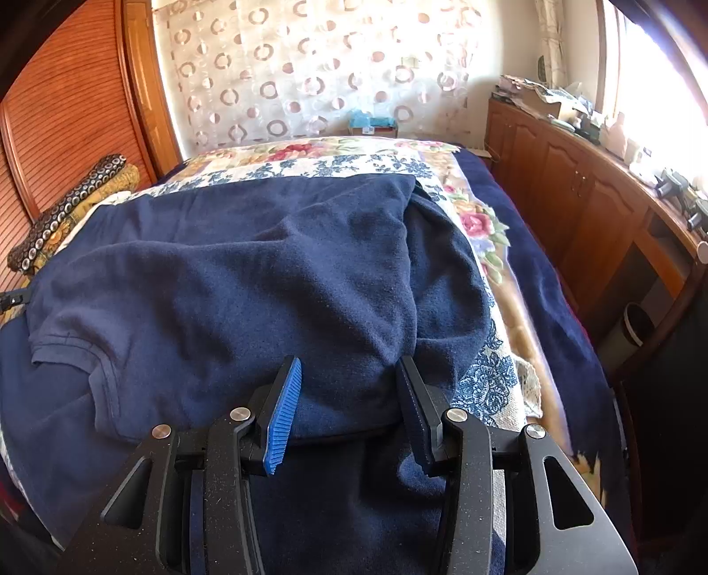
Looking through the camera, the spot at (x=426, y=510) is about 80 mm away.
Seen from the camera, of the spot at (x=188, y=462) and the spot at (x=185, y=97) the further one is the spot at (x=185, y=97).
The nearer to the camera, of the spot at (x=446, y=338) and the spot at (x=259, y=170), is the spot at (x=446, y=338).
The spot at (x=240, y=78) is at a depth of 1384 mm.
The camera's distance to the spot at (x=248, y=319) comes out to 126 mm.
